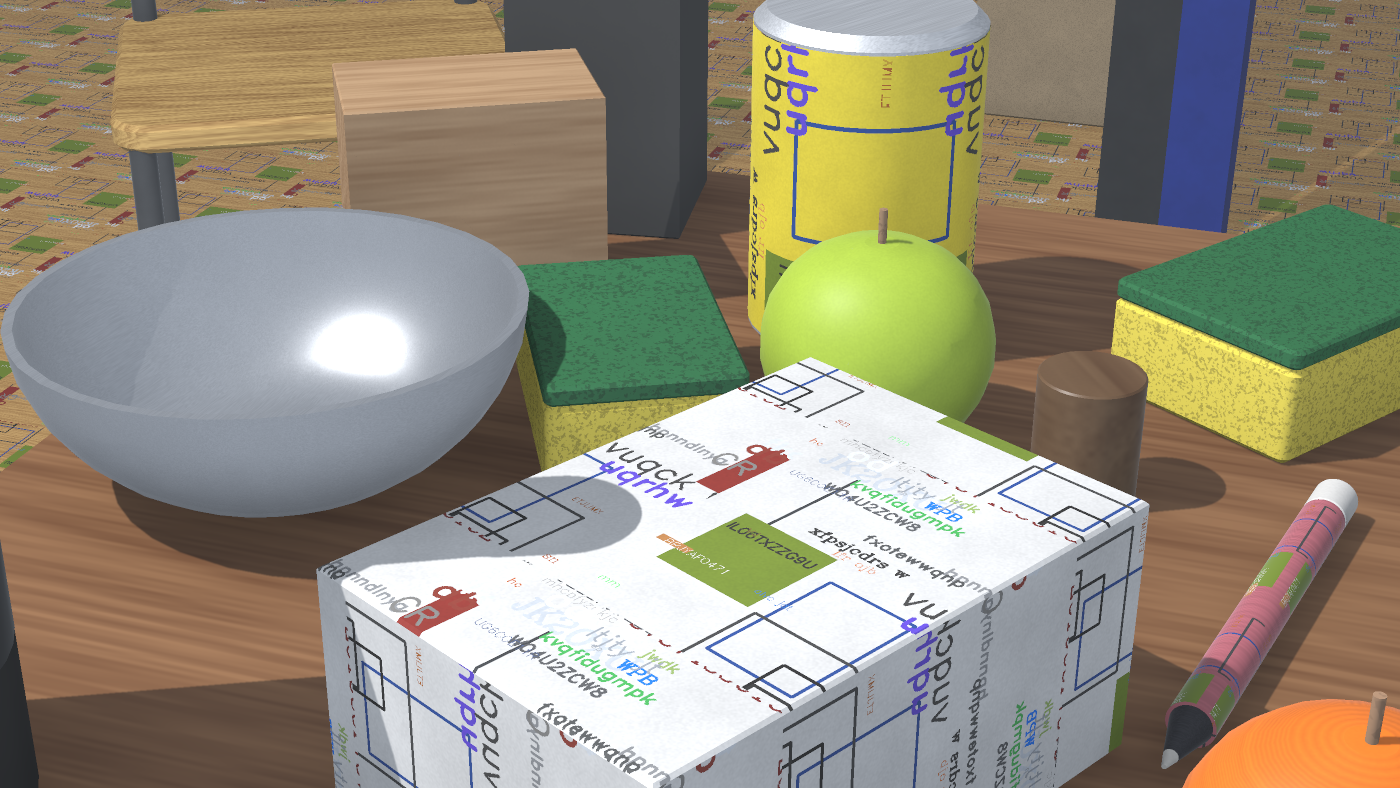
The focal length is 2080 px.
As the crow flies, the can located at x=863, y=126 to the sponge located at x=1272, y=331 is 13.5 centimeters.
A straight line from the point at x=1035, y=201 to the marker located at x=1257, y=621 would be 275.4 centimeters long.
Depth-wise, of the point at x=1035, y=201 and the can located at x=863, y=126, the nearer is the can located at x=863, y=126.
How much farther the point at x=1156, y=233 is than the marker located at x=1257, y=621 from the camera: 26.0 centimeters.
